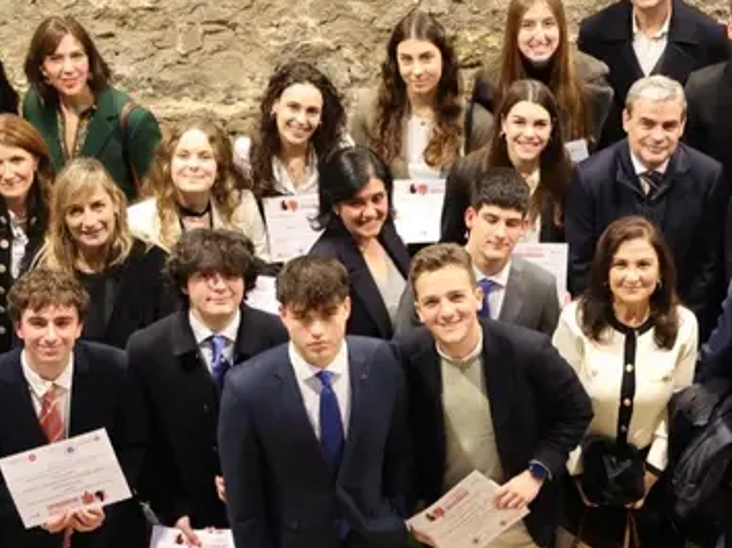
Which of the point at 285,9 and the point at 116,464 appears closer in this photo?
the point at 116,464

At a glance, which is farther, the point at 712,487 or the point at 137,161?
the point at 137,161

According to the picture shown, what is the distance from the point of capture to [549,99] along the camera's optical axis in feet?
18.4

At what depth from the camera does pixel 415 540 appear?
515cm

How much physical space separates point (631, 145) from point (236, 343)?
153 cm

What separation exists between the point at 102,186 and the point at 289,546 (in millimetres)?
1286

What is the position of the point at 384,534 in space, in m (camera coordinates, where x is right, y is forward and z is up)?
(0.05, 4.75, -0.77)

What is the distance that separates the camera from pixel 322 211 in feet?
18.0

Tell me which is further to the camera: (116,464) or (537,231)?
(537,231)

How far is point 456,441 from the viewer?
477cm

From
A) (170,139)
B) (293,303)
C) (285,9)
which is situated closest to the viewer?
(293,303)

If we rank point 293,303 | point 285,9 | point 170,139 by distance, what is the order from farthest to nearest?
point 285,9 → point 170,139 → point 293,303

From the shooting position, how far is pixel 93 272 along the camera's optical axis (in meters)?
5.25

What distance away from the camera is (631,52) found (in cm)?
630

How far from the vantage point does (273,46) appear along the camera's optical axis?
696cm

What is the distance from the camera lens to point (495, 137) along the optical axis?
224 inches

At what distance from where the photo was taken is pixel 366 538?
4784 millimetres

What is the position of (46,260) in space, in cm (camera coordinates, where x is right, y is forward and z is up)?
(-100, 522, 4)

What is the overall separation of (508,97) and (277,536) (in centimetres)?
178

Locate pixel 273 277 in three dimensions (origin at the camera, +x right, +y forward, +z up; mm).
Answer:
(-307, 5477, -12)

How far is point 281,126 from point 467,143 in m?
0.75

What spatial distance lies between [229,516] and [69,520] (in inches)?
18.9

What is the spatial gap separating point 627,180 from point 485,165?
50 cm
